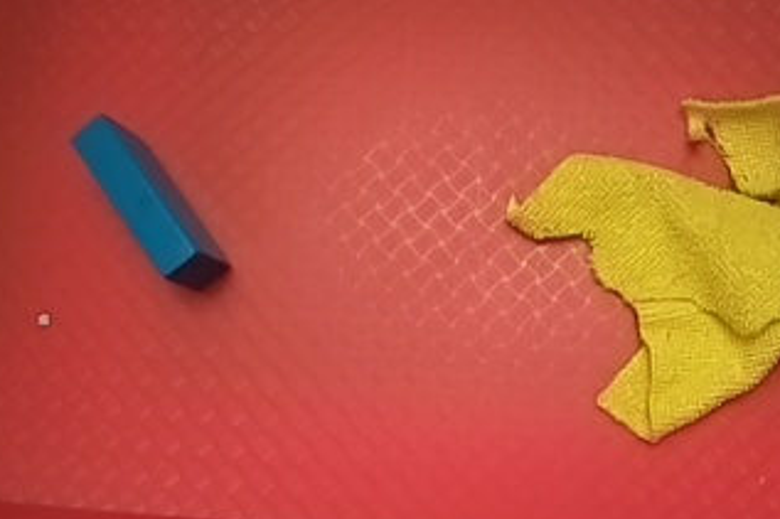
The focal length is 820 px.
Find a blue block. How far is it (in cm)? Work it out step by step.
Location: (151, 202)
Opposite edges: (89, 120), (208, 287)
Span in the image = √((208 − 89)² + (287 − 120)²) = 205 px
Physical span ≈ 6.7 cm
Depth = focal length × physical span / span in the image = 820 × 6.7 / 205 = 26.8 cm
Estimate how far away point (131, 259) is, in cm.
29.1
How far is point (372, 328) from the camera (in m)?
0.28
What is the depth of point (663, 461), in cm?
27.7
